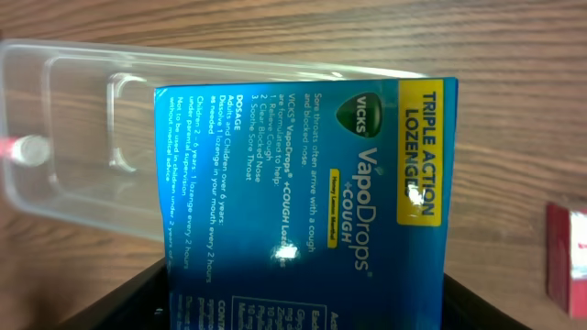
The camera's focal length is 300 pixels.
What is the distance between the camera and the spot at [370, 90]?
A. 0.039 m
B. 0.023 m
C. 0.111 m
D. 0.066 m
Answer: D.
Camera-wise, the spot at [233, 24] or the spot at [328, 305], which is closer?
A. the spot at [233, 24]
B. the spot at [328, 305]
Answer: B.
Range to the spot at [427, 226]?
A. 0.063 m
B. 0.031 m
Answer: A.
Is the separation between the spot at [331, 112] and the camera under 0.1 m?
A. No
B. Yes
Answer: B.
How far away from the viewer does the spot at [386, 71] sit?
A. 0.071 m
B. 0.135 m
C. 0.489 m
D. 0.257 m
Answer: D.
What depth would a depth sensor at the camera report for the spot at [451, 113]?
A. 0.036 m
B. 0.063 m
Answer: B.
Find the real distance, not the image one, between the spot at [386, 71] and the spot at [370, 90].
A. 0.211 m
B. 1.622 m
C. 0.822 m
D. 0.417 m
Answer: A.
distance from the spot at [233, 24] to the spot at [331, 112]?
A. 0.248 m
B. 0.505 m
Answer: A.
